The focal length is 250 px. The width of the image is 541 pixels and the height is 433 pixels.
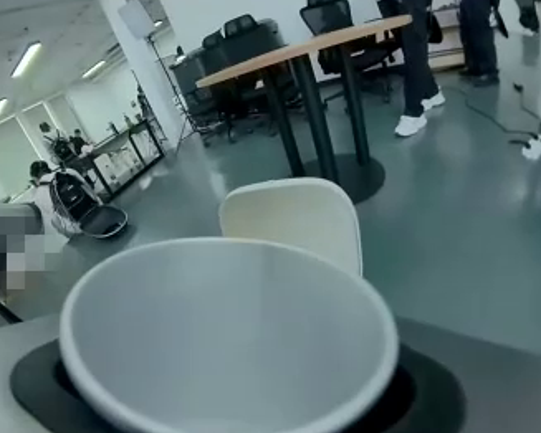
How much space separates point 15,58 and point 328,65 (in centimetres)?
493.3

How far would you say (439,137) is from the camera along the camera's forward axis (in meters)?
1.386

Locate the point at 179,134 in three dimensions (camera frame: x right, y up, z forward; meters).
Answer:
(-1.203, 1.096, 3.072)

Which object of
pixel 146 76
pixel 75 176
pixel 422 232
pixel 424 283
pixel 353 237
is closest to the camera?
pixel 353 237

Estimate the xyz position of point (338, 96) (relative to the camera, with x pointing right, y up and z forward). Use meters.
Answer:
(0.700, 1.163, 2.310)

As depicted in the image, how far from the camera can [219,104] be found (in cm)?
240.2

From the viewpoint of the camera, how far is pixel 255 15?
248.7cm

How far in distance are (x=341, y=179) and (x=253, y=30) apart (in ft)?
6.050

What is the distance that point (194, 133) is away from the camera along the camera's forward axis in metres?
3.241

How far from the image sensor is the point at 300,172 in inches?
58.62

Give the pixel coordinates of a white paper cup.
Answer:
[225, 336]

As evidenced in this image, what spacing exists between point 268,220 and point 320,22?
2.489 metres

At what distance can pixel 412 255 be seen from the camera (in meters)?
0.886

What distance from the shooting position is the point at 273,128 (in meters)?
2.350

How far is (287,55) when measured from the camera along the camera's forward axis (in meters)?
0.628

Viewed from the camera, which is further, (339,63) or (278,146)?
(278,146)

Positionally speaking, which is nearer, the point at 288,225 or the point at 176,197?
the point at 288,225

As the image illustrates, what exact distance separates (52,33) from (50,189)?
3439 mm
